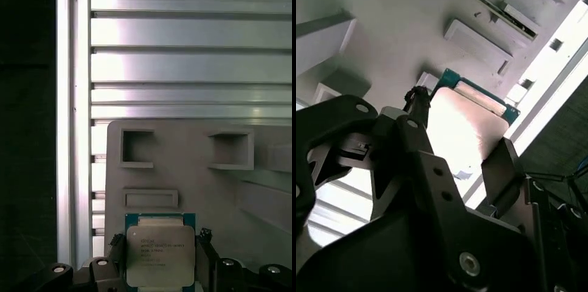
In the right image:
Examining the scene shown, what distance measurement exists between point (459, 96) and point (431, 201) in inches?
2.92

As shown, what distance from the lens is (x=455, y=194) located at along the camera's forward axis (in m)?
0.09

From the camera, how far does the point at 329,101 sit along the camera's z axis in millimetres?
103

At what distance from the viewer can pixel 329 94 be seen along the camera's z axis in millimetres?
226

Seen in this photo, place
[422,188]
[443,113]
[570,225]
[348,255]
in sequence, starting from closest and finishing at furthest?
[348,255]
[422,188]
[570,225]
[443,113]

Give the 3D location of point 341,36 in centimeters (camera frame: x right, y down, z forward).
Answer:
(-7.9, -8.6, 21.6)

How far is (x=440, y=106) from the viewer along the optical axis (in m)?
0.14

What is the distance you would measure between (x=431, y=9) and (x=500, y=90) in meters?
0.09

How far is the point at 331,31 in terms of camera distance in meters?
0.19

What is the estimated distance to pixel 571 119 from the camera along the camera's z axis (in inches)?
46.11

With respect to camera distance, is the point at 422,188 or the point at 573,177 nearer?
the point at 422,188

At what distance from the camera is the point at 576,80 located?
247 mm

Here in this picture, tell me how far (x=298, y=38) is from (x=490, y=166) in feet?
0.41

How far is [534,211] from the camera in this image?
0.10 m

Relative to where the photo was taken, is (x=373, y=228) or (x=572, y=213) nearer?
(x=373, y=228)

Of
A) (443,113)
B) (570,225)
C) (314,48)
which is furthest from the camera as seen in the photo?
(314,48)

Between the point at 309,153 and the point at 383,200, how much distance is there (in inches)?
1.20

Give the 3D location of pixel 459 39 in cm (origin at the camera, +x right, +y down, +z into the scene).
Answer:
(1.3, -8.3, 21.5)

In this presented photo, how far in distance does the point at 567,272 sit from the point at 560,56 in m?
0.21

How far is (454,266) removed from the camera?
0.06 m

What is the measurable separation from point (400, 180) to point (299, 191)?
3.4cm

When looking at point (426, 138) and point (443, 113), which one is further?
point (443, 113)

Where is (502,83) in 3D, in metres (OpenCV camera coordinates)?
(0.053, -0.055, 0.245)
